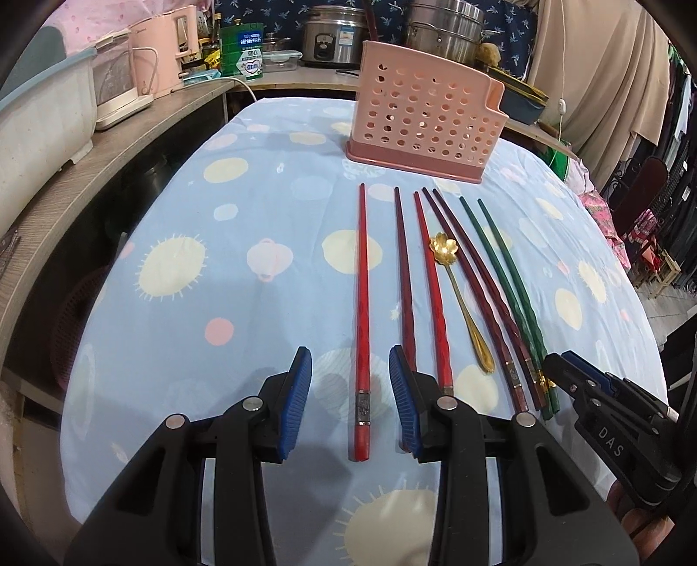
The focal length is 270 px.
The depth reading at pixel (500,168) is 14.3 inches.
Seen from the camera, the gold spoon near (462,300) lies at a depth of 7.5 inches.
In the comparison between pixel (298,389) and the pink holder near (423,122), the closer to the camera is pixel (298,389).
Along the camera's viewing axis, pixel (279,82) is 20.9 inches out.
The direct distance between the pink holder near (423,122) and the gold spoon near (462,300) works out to 8.0 inches.
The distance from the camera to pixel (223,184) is 9.6 inches.
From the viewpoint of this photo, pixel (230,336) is 6.0 inches away.
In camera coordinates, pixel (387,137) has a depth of 10.6 inches.
